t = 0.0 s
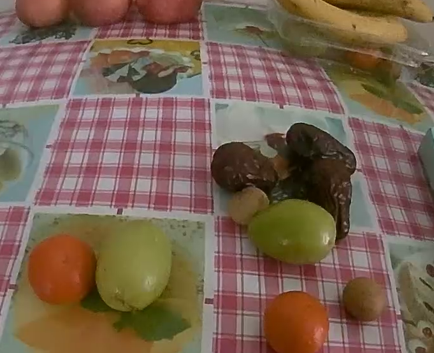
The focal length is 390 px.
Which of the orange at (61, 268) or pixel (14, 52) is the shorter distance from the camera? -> the orange at (61, 268)
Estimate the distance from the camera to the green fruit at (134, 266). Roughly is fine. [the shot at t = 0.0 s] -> about 19cm
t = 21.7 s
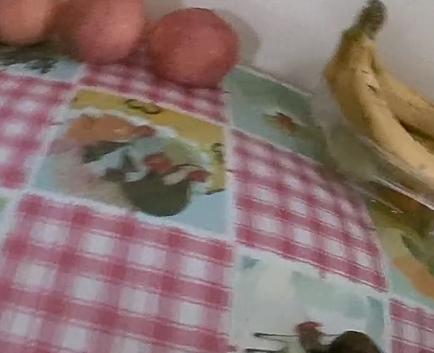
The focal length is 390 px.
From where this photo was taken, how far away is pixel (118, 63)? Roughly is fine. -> about 34cm
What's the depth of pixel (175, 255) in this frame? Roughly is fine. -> about 20cm
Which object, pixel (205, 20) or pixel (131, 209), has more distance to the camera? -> pixel (205, 20)
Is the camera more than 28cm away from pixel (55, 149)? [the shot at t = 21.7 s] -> no
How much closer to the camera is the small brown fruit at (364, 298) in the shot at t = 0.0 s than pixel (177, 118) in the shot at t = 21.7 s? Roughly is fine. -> 9cm
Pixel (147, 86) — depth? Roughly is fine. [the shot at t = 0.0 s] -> about 34cm
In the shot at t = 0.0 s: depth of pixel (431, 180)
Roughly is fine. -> about 30cm
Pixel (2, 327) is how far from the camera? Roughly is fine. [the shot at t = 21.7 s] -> about 14cm
